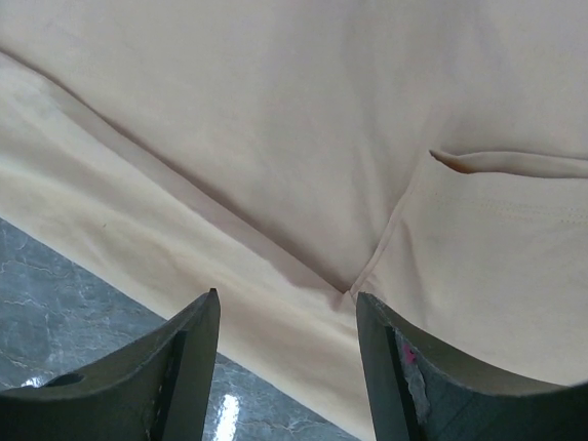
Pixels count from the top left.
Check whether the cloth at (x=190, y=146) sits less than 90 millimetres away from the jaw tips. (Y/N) N.
